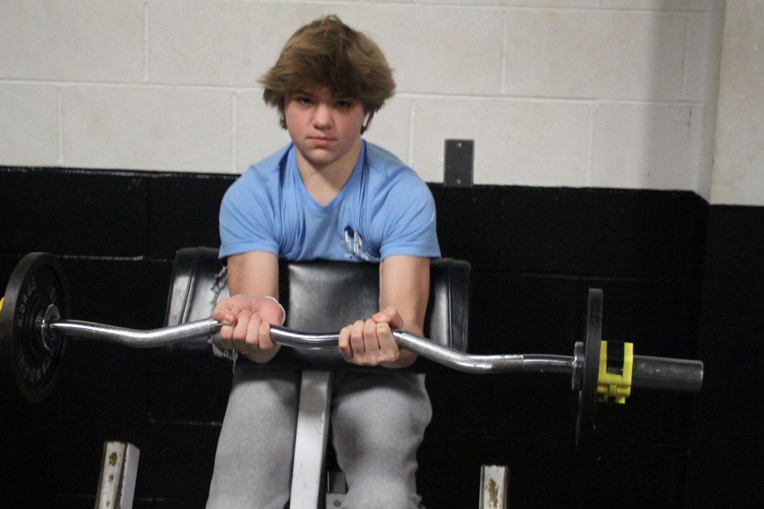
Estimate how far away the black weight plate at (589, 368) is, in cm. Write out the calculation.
Edge pixels: (596, 289), (583, 447)
Actual size ≈ 28.8 cm
Apparent size = √((596 − 583)² + (447 − 289)²) = 159 px
Focal length ≈ 2060 px
Distance = focal length × actual size / apparent size = 2060 × 28.8 / 159 = 373.1 cm
